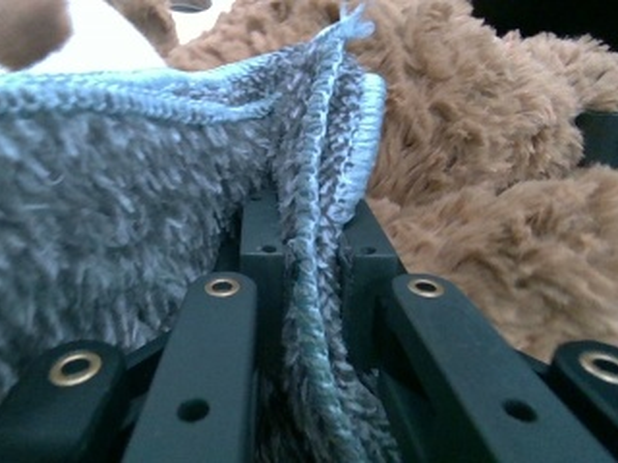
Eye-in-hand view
Point (x=398, y=149) and point (x=290, y=80): which is further from the camera?
A: point (x=290, y=80)
B: point (x=398, y=149)

B

How far does the camera sit from point (x=236, y=149)?
A: 4.3 in
B: 2.2 in
C: 8.2 in

A

Compute the depth of point (x=584, y=89) in camera coordinates.
A: 15.2 in
B: 7.1 in

B

Work out whether point (x=346, y=159) or point (x=470, y=325) is the more distant one.
A: point (x=346, y=159)
B: point (x=470, y=325)

A

how far between point (x=261, y=141) and point (x=470, y=325)
A: 1.6 in
B: 2.7 in
C: 4.7 in

B

How far back from the lens is point (x=261, y=141)?
A: 4.4 in
B: 7.8 in
C: 13.9 in

A

